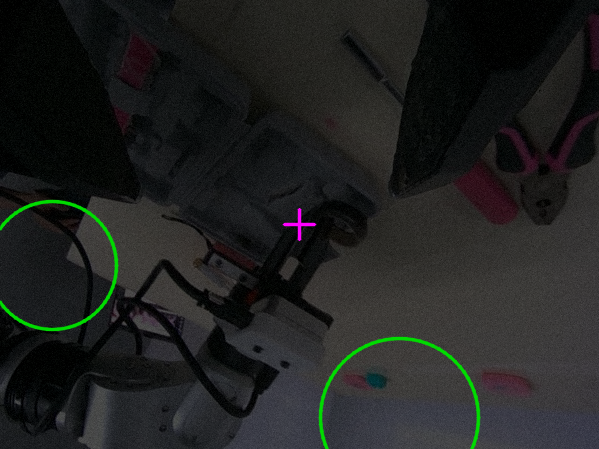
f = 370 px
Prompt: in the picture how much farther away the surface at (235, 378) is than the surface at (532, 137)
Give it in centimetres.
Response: About 3.3 cm further away.

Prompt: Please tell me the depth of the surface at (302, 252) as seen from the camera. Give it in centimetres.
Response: Roughly 27.9 cm from the viewpoint.

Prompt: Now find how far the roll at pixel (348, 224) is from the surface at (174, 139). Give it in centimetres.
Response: Around 15.4 cm, point to point.

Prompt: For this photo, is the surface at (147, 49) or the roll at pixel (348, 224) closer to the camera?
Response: The surface at (147, 49) is closest.

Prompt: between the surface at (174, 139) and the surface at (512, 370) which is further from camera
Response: It's the surface at (512, 370).

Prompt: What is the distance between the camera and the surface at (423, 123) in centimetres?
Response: Around 7.7 cm.

